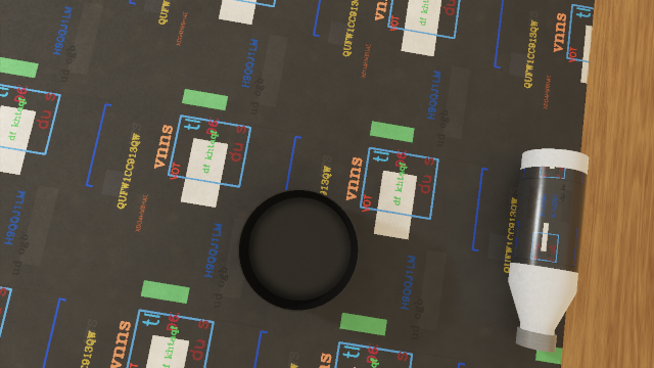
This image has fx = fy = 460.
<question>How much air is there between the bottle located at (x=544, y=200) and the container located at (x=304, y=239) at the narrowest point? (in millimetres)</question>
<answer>133</answer>
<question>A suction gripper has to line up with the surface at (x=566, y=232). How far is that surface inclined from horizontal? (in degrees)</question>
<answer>6</answer>
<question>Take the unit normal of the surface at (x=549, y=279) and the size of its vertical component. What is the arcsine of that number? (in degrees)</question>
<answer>74</answer>
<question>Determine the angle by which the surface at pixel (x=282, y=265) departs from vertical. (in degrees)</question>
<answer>90</answer>
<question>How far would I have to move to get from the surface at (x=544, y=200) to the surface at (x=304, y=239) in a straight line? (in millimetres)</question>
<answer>202</answer>
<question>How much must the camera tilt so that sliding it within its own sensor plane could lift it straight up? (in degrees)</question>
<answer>82</answer>
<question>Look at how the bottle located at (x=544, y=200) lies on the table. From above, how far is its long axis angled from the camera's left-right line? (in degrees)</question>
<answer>81</answer>
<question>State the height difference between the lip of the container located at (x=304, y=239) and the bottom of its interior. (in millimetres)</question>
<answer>48</answer>
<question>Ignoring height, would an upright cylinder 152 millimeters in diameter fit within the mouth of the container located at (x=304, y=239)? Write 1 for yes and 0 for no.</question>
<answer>0</answer>
